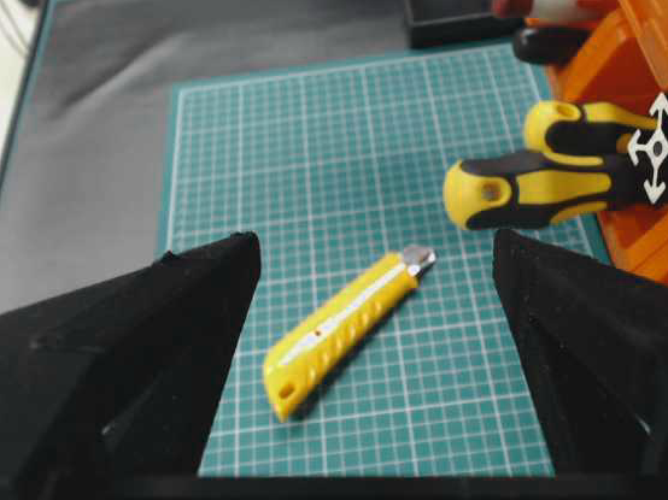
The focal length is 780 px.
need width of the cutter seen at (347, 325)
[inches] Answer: The width across the cutter seen at (347, 325) works out to 1.3 inches.
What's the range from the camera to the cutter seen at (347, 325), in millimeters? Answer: In this image, the depth of the cutter seen at (347, 325) is roughly 460 millimeters.
